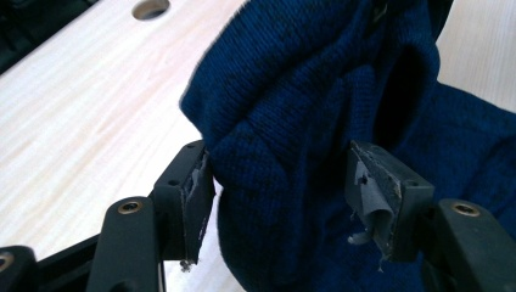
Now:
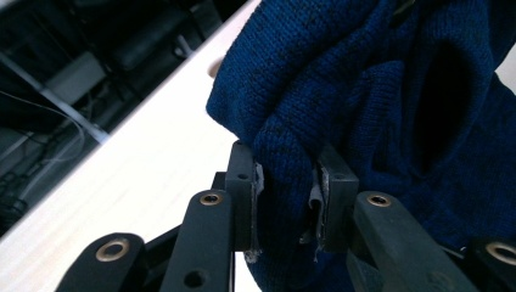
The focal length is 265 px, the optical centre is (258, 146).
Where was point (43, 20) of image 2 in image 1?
out of view
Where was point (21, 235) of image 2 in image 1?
out of view
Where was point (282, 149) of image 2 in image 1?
moved
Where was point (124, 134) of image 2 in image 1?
[19, 77]
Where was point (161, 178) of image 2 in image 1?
[74, 127]
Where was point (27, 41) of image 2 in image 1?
out of view
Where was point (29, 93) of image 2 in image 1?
out of view
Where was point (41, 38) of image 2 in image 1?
out of view
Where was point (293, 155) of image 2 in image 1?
moved
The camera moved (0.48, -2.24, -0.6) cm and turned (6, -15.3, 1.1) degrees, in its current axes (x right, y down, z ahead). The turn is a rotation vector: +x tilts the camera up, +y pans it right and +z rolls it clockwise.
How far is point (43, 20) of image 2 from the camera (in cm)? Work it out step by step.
Match in image 1: out of view, so can't triangulate
Estimated depth ≈ 159.2 cm
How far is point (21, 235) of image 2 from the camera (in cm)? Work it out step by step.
Match in image 1: out of view, so can't triangulate
Estimated depth ≈ 32.1 cm
